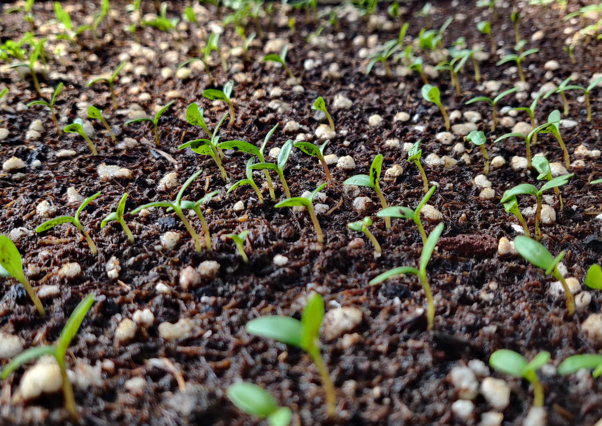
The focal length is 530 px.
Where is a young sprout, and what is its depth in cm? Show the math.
Position in the image: (299, 338)
Edge pixels: (278, 315), (334, 412)
Size in the image = sqrt((334 - 278)^2 + (412 - 315)^2) = 112 px
Real size: about 2.7 cm
Distance from the camera = focal length * real size / size in the image = 530 * 2.7 / 112 = 12.8 cm
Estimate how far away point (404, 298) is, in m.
0.171
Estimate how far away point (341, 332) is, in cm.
15.8
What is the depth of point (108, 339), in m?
0.159
